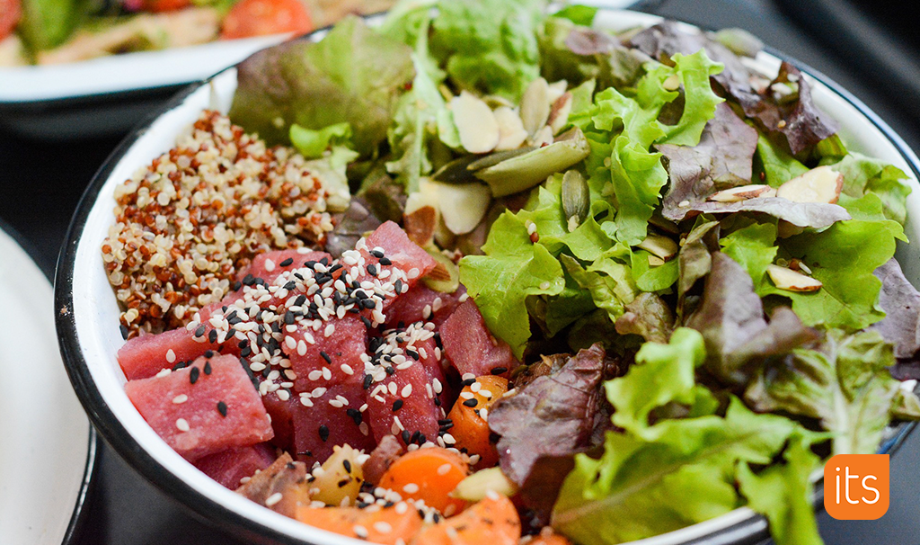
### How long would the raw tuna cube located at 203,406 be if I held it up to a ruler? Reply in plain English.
Based on the photo, the length of the raw tuna cube located at 203,406 is estimated at 3.0 cm.

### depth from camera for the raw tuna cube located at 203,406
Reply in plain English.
The range from the camera to the raw tuna cube located at 203,406 is 20.4 cm.

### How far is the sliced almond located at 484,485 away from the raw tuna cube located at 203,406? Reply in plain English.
The vector from the sliced almond located at 484,485 to the raw tuna cube located at 203,406 has a length of 6.2 cm.

